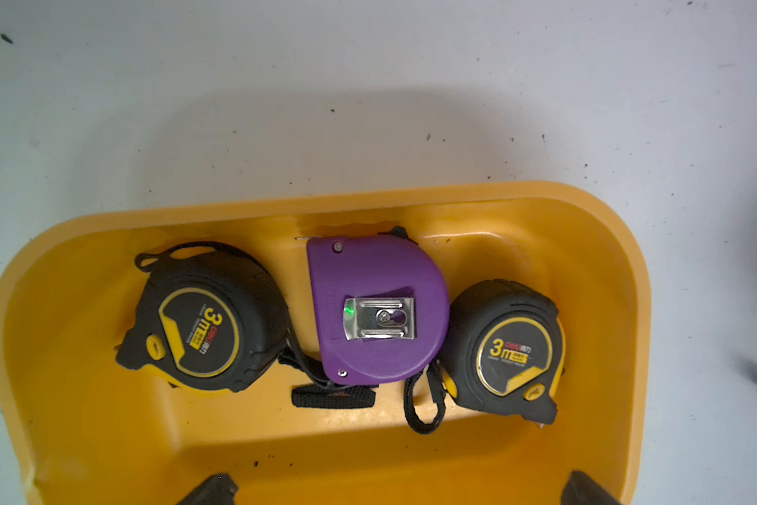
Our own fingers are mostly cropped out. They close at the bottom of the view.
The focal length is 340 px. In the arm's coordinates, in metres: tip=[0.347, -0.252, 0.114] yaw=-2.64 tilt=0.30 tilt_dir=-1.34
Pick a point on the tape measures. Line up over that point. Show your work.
Tape measures: at (375, 308)
Where the gripper would land: (386, 379)
Error right in the picture ≈ -0.005 m
Error up in the picture ≈ 0.033 m
Picture right, in the arm's axes = (cos(yaw), sin(yaw)) = (cos(-2.64), sin(-2.64)) = (-0.877, -0.481)
Picture up, in the arm's axes = (-sin(yaw), cos(yaw)) = (0.481, -0.877)
Move = error right × picture right + error up × picture up = -0.005 × (-0.877, -0.481) + 0.033 × (0.481, -0.877) = (0.020, -0.027) m
New position = tip + move = (0.347, -0.252) + (0.020, -0.027) = (0.367, -0.279) m
Distance to move = √(0.020² + (-0.027)²) = 0.034 m
Lined up to begin with (within 0.02 m)? 0.034 ≥ 0.02, so no
